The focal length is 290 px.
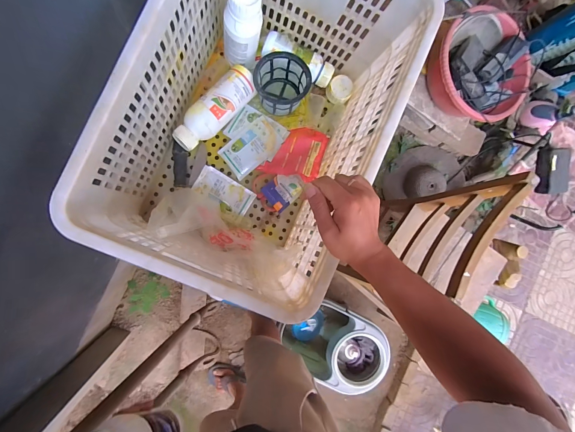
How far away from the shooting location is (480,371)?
12.89 inches

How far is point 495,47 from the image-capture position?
1301 millimetres

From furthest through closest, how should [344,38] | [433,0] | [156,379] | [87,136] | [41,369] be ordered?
1. [156,379]
2. [41,369]
3. [344,38]
4. [433,0]
5. [87,136]

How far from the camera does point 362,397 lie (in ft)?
4.829

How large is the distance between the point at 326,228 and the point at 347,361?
3.482 ft

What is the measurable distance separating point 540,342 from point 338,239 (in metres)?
1.997

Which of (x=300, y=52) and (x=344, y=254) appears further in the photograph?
(x=300, y=52)

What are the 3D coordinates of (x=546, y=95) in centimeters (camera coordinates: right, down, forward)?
(137.4, -63.9, 160.6)

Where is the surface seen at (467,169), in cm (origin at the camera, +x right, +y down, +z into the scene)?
(93.6, -23.9, 155.1)

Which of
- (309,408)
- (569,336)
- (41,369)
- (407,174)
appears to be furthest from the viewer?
(569,336)

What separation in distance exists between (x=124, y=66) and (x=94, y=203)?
0.618ft

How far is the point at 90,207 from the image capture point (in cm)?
38.8

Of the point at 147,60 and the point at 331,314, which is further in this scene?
the point at 331,314

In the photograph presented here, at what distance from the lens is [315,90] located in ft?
2.240

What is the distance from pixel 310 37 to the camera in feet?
2.045

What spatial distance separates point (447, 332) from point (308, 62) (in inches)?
22.62

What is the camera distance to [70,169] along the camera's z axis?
331 mm

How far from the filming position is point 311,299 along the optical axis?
394 mm

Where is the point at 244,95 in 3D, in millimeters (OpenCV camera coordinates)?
(-90, -248, 597)

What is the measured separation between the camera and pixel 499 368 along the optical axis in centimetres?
31.7

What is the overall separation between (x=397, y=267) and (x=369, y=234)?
0.175 feet

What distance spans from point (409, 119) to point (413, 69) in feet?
3.609

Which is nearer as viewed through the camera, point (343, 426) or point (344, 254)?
point (344, 254)
